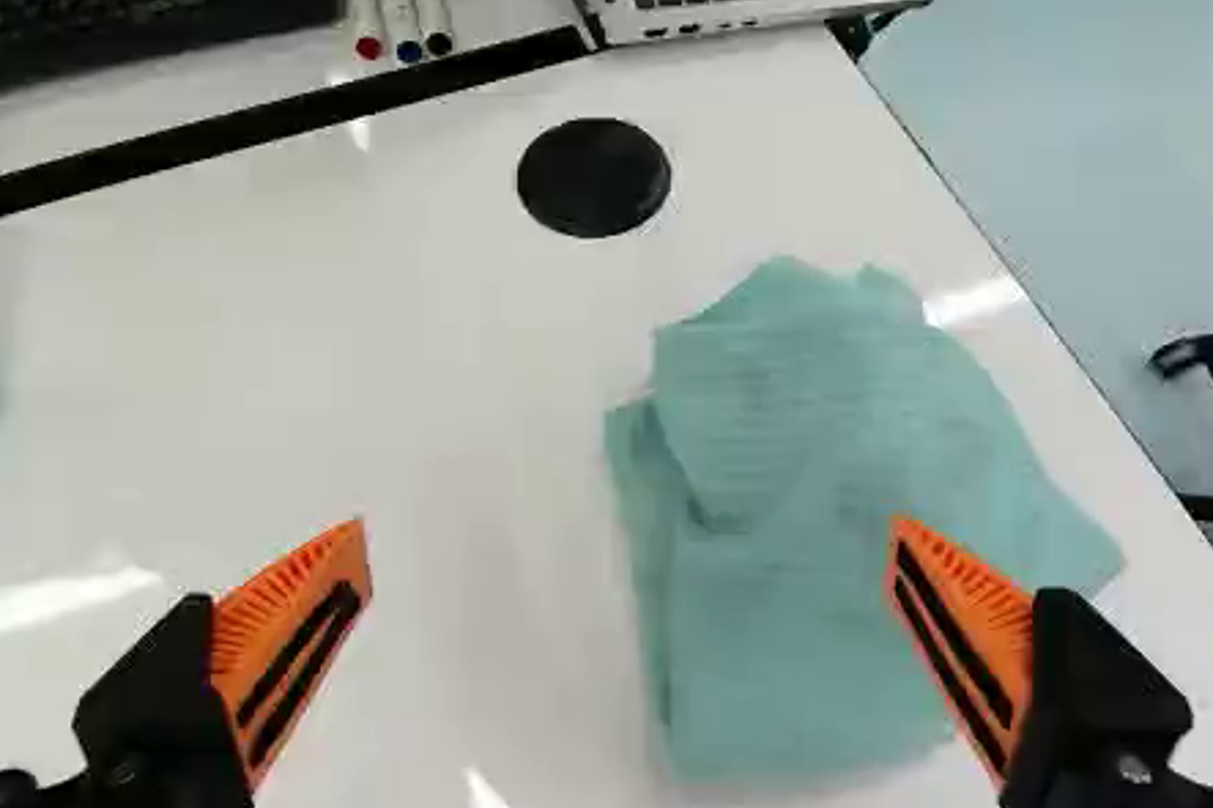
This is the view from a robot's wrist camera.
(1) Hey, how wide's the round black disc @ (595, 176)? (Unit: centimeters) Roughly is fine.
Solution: Probably around 9 cm.
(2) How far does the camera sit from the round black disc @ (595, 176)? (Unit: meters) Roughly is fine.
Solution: It's 0.38 m away.
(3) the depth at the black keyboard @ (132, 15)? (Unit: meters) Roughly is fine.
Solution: Approximately 0.40 m.
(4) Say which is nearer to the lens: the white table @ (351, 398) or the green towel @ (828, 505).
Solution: It looks like the green towel is nearer.
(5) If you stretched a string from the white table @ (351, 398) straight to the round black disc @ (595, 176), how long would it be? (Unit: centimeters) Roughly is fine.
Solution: I get 18 cm.
